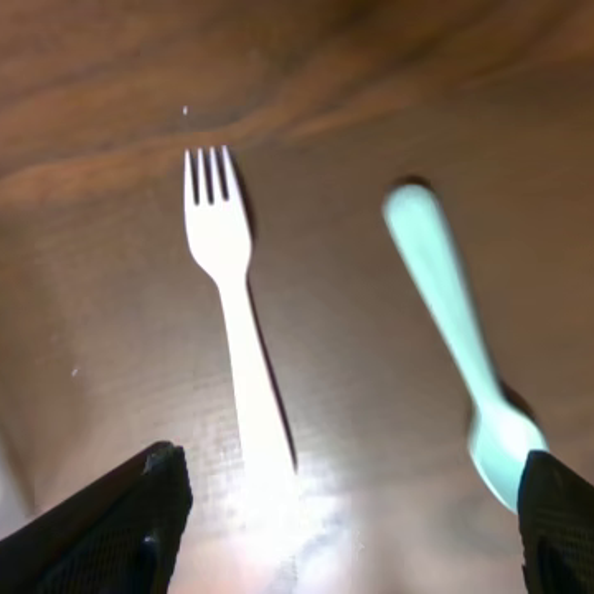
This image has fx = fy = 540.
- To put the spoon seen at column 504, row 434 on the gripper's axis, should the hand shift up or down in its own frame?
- Down.
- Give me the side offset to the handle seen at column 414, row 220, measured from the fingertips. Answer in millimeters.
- 28 mm right.
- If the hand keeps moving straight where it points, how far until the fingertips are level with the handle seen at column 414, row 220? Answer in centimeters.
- 14.5 cm.
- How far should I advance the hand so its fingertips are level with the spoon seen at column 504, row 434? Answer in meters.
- 0.123 m.
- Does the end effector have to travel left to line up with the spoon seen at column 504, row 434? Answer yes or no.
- No.
